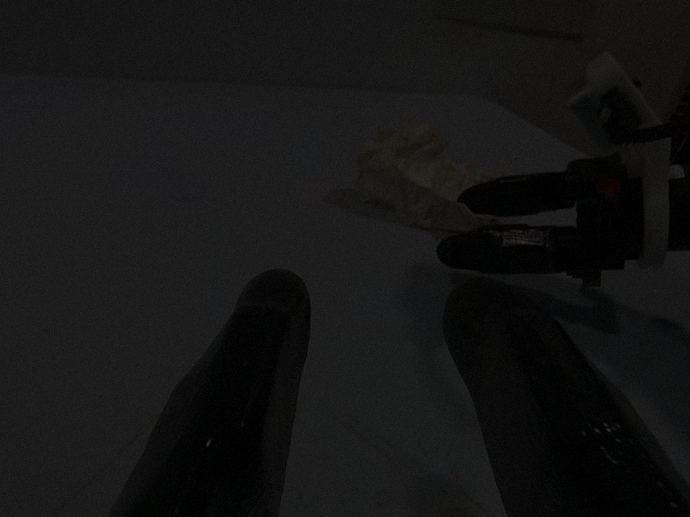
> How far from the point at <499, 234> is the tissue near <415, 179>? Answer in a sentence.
Between the tissue near <415, 179> and the point at <499, 234>, the distance is 10.7 cm.
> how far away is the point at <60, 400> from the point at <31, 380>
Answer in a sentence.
From the point at <31, 380> to the point at <60, 400> it is 1.8 cm.
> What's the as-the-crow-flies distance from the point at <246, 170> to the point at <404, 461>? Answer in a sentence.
A straight line from the point at <246, 170> to the point at <404, 461> would be 29.4 cm long.
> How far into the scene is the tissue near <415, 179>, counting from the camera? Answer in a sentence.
From where the picture was taken, the tissue near <415, 179> is about 33.9 cm away.
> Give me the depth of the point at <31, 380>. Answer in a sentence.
The estimated depth of the point at <31, 380> from the camera is 18.1 cm.
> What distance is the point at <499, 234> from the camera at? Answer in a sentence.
The point at <499, 234> is at a depth of 25.0 cm.
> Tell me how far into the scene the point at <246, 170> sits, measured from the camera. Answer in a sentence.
The point at <246, 170> is at a depth of 39.0 cm.
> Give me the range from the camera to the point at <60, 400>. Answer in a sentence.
Along the camera's viewing axis, the point at <60, 400> is 17.5 cm out.
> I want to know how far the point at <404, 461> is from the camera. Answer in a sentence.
Along the camera's viewing axis, the point at <404, 461> is 16.9 cm out.
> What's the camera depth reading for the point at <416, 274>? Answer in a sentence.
The range from the camera to the point at <416, 274> is 27.9 cm.
